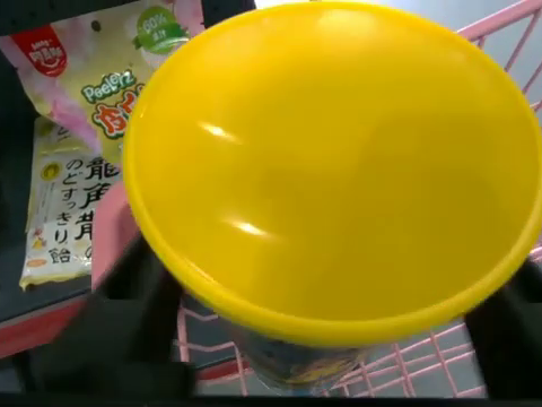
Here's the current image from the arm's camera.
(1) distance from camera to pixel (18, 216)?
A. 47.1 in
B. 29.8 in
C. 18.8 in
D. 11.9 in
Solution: C
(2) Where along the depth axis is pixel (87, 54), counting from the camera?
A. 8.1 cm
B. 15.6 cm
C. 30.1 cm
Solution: C
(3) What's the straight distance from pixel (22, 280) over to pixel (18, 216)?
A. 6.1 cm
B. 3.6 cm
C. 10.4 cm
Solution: C
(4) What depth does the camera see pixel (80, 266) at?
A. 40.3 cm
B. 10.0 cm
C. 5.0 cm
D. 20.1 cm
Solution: A
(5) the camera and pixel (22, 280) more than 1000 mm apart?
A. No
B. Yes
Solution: A
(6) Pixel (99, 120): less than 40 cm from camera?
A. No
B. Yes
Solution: B
